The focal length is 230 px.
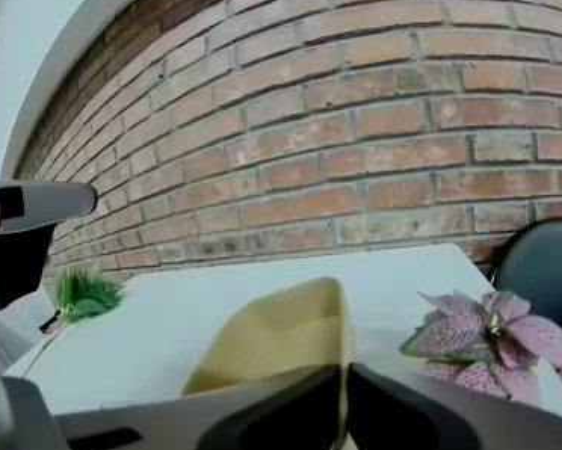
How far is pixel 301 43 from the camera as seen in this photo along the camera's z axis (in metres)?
0.332

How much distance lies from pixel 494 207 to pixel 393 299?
24.3cm

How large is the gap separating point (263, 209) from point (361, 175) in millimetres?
189

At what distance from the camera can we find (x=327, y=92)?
0.338 meters

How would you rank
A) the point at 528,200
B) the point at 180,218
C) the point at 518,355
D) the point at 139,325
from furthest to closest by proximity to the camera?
the point at 180,218, the point at 139,325, the point at 528,200, the point at 518,355

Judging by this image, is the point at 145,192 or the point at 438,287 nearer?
the point at 438,287

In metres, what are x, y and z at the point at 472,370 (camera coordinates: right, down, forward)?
(0.076, 0.060, 0.060)

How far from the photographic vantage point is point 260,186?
0.427 m

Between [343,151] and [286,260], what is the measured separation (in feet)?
0.737

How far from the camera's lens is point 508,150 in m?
0.237

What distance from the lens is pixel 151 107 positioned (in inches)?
19.19

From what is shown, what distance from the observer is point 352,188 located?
36.0cm

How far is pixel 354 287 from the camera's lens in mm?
293

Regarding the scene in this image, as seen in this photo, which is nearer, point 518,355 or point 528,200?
point 518,355

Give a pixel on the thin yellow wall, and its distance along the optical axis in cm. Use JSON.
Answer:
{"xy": [277, 329], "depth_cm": 19.0}

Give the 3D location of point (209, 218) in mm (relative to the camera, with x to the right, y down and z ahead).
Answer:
(-151, -15, 495)

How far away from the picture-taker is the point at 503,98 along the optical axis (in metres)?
0.222

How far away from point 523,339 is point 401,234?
1.023 ft
